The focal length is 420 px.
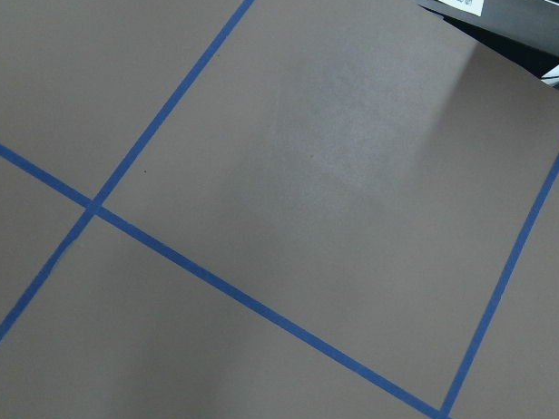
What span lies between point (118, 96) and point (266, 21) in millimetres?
184

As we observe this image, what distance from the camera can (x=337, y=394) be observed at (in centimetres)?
40.4

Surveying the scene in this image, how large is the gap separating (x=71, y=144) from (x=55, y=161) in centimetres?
2.3

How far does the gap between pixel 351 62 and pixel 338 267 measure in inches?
9.16

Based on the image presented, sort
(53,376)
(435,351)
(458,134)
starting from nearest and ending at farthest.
(53,376) < (435,351) < (458,134)

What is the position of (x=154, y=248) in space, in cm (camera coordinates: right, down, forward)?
(-12.2, 3.9, 41.1)

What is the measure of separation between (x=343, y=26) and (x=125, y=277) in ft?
1.192

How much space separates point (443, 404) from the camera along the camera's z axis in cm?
41.4

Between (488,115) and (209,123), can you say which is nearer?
(209,123)

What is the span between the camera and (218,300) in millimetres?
408

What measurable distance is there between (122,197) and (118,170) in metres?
0.028

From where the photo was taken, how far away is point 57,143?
1.379 feet

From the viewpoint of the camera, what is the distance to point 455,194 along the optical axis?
1.509ft

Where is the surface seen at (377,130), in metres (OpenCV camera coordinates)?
(0.108, -0.088, 0.464)

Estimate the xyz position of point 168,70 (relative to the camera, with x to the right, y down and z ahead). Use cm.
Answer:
(-11.9, -14.9, 45.0)

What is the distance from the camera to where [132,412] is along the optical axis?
380 millimetres

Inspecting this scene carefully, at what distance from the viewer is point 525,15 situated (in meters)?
0.559

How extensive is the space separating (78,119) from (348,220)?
0.297 m

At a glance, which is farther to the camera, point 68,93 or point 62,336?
point 68,93

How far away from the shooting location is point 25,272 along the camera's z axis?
393mm

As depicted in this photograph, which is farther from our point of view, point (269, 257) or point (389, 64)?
point (389, 64)

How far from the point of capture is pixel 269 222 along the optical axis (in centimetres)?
43.0

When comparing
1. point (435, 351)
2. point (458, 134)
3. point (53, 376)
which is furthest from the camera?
point (458, 134)
